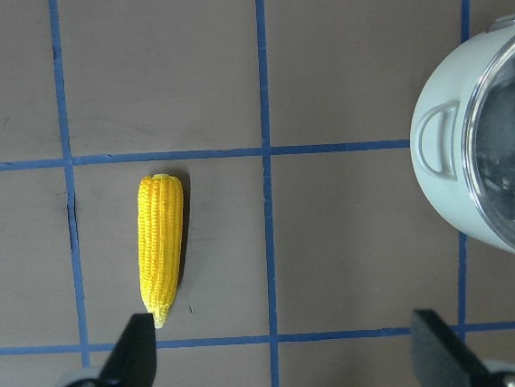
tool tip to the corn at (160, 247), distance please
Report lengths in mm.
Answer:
339 millimeters.
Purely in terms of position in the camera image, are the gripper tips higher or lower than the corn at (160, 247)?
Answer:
Lower.
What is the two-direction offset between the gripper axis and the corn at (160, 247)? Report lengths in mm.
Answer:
111 millimeters left and 64 millimeters down.
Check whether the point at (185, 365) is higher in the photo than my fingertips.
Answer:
No.
